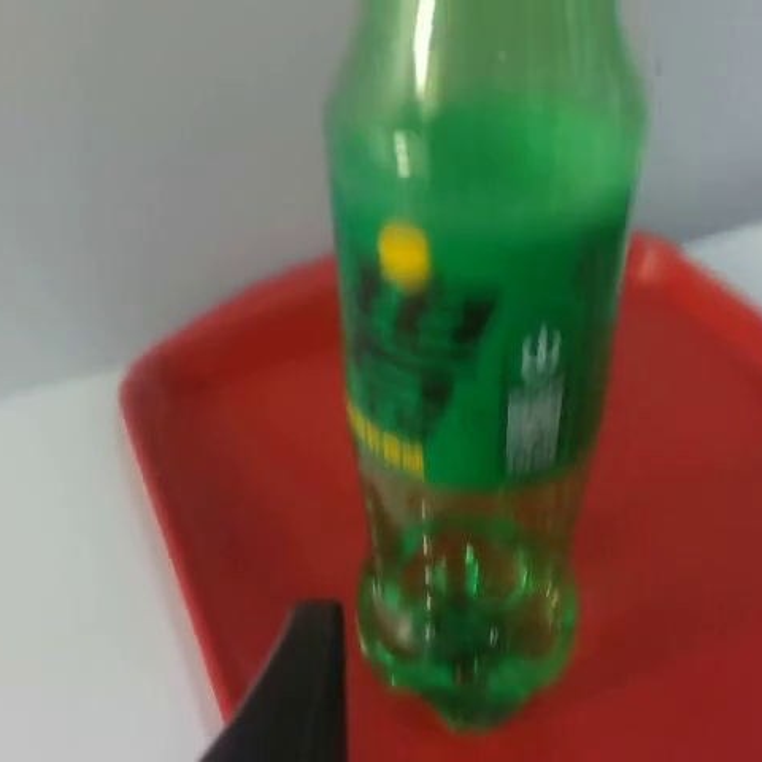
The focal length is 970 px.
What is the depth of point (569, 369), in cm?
19.3
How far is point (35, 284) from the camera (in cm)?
38.1
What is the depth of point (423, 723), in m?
0.28
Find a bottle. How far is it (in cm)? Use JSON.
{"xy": [484, 119], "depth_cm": 16.9}
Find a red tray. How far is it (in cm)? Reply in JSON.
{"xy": [699, 662], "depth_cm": 28.7}
